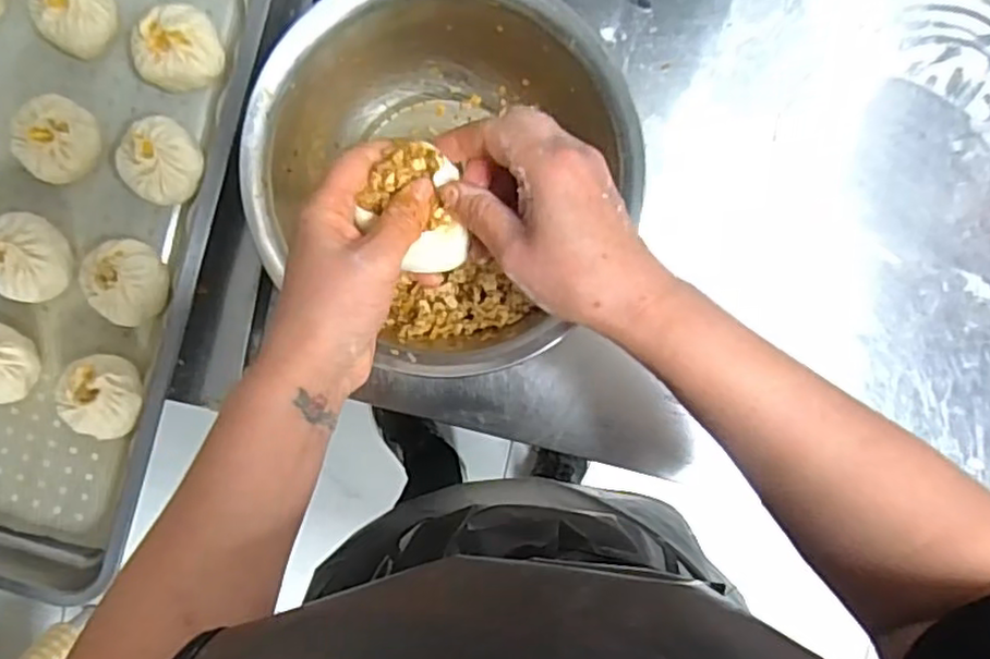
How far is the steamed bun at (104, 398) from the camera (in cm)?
57.7
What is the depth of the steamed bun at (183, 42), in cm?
55.2
